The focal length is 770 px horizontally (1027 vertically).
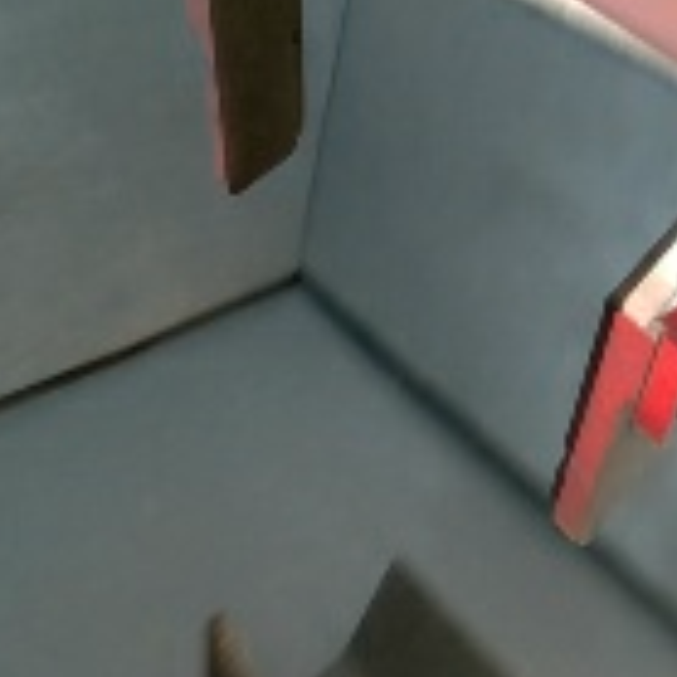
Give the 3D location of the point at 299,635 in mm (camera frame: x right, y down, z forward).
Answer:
(-18, 102, 341)

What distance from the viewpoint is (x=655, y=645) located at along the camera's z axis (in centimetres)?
36.6

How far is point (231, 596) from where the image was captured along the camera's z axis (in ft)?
1.152

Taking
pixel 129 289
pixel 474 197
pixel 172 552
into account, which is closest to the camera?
pixel 172 552

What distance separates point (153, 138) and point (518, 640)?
309 mm

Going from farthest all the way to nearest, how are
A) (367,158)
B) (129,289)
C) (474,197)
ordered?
(367,158)
(474,197)
(129,289)

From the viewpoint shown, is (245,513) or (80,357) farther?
(80,357)

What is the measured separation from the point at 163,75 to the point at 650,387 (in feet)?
1.429

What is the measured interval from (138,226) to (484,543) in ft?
0.810

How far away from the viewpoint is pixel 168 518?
1.240 ft

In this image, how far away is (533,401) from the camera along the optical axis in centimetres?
43.5

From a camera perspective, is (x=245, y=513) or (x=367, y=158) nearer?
(x=245, y=513)

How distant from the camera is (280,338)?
496mm

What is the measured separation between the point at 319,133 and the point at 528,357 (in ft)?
0.679

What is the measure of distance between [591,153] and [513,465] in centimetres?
15.2

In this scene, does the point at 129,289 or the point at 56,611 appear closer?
the point at 56,611

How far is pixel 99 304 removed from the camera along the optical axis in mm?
447

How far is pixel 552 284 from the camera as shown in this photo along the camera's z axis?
45.2 centimetres

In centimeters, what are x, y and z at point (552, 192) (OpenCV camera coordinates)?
(13.0, -6.6, 47.0)

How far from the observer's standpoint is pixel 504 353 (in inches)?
17.80

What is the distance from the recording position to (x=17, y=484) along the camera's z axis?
379 millimetres

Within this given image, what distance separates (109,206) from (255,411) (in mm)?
125

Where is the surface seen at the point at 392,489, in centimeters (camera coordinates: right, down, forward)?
(3.0, 6.3, 41.6)
